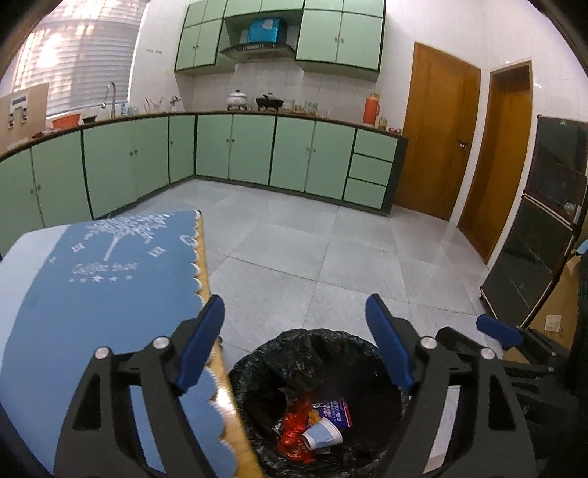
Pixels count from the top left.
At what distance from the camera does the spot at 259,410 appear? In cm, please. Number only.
34.8
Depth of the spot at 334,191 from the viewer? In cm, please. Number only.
206.5
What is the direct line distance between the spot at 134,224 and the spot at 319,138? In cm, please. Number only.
182.7
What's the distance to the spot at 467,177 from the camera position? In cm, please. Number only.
202.6
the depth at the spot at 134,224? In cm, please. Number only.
36.3
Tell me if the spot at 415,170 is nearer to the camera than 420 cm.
Yes
